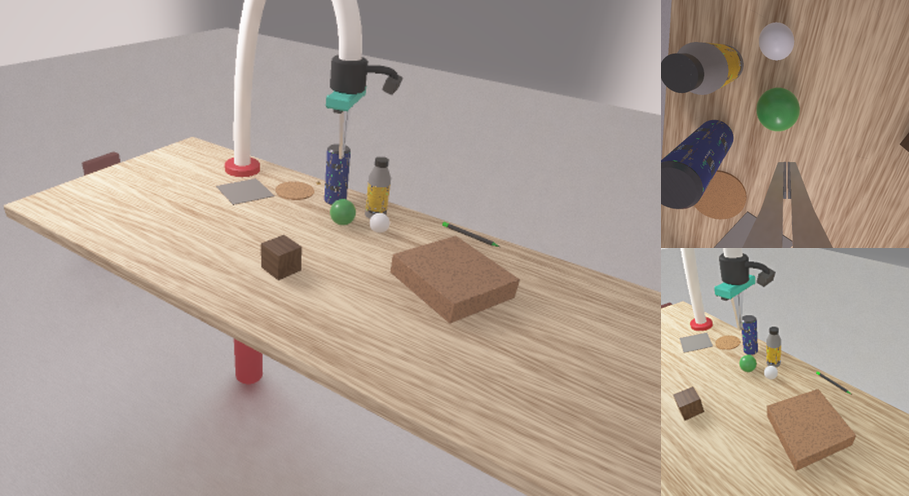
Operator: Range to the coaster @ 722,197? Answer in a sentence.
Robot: The distance between the lens and the coaster @ 722,197 is 35.8 cm.
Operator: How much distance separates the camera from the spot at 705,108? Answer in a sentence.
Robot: From the viewpoint of this photo, the spot at 705,108 is 31.5 cm away.
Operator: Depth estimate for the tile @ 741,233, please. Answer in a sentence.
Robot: The estimated depth of the tile @ 741,233 from the camera is 38.4 cm.
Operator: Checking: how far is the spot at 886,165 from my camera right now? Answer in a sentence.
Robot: Looking through the camera, the spot at 886,165 is about 34.0 cm away.
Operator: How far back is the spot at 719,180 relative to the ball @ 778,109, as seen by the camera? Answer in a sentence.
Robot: Seen from the camera, the spot at 719,180 lies further off than the ball @ 778,109 by about 9.2 cm.
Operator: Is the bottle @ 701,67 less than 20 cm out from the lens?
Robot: Yes
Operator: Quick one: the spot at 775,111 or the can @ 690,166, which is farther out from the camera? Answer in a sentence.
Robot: Of the can @ 690,166 and the spot at 775,111, the one with the larger depth is the spot at 775,111.
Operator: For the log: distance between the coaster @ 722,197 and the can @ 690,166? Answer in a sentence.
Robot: The coaster @ 722,197 and the can @ 690,166 sit about 17.9 cm from each other.
